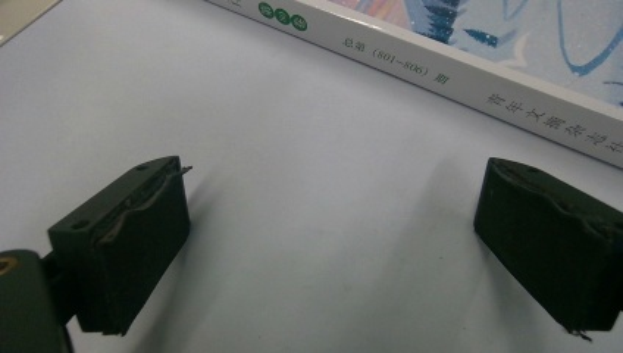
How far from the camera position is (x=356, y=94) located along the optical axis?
0.118 m

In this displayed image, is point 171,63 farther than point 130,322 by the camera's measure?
Yes

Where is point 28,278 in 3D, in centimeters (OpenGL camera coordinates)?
(-4.7, -1.7, -5.2)

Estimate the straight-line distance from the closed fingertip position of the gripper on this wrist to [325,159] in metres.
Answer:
0.001

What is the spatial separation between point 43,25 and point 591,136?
20.7 centimetres

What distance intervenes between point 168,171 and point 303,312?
0.052 m

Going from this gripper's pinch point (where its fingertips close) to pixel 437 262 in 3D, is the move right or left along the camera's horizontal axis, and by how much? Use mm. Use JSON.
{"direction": "right", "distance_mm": 33}

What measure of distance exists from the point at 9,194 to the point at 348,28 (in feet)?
0.406

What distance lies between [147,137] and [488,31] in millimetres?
136

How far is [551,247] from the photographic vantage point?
0.066 metres

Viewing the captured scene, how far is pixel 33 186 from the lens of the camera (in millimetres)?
102

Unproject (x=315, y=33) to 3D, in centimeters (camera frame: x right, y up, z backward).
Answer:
(0.2, 5.4, -12.0)

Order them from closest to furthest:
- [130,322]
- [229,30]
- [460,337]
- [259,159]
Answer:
[130,322], [460,337], [259,159], [229,30]

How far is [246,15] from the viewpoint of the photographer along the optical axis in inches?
5.14

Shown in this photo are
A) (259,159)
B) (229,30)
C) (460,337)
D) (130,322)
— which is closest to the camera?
(130,322)

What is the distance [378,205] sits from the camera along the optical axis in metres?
0.101

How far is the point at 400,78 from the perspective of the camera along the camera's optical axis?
121mm

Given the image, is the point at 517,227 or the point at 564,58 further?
the point at 564,58

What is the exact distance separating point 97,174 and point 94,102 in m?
0.030

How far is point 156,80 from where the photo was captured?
0.391ft

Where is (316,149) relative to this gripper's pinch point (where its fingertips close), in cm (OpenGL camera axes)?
(-0.3, 0.4, -0.1)

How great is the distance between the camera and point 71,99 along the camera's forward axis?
0.378 feet

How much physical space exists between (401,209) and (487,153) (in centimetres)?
3.8

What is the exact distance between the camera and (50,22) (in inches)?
5.13

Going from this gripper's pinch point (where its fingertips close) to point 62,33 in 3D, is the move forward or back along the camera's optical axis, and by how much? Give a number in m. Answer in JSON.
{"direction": "forward", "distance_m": 0.020}

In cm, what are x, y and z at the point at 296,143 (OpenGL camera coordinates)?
(-0.5, 1.1, -10.9)

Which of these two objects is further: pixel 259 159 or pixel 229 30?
pixel 229 30
